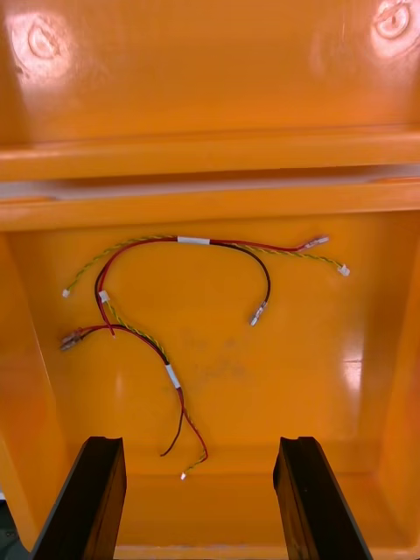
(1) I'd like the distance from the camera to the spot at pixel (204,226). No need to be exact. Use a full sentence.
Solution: Relative to the camera, the spot at pixel (204,226) sits at a depth of 247mm.
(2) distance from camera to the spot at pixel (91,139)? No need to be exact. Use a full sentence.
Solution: The range from the camera to the spot at pixel (91,139) is 227mm.
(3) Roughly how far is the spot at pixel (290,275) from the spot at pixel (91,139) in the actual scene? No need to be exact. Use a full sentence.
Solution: In the real scene, the spot at pixel (290,275) and the spot at pixel (91,139) are separated by 169mm, point to point.
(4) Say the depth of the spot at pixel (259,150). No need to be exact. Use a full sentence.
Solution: The camera sees the spot at pixel (259,150) at a depth of 168mm.
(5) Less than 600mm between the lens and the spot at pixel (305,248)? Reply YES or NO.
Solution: YES
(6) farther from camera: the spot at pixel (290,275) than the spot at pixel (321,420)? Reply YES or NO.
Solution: NO
